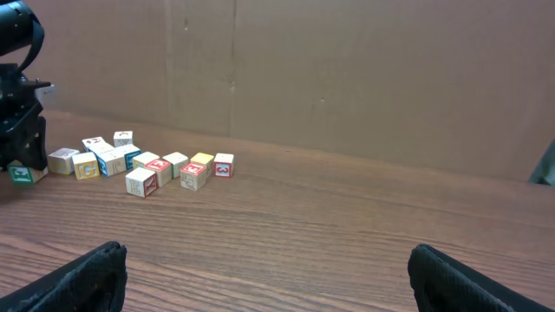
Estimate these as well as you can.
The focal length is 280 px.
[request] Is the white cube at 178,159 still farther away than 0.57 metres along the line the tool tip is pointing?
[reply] No.
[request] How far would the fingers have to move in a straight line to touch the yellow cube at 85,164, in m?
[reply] 0.440
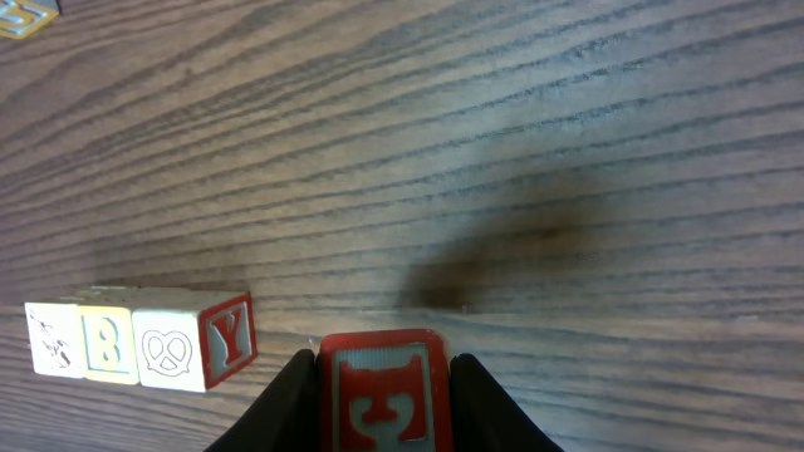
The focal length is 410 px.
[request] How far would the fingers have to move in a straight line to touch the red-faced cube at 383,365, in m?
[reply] 0.013
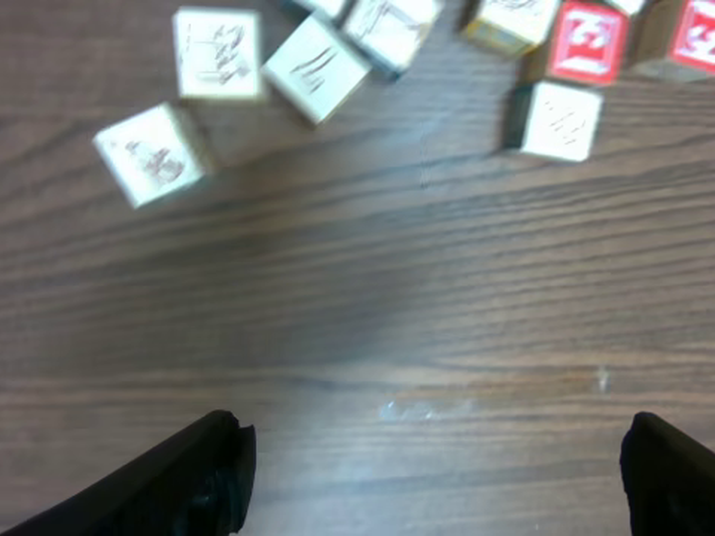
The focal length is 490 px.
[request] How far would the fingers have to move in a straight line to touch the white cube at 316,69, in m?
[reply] 0.152
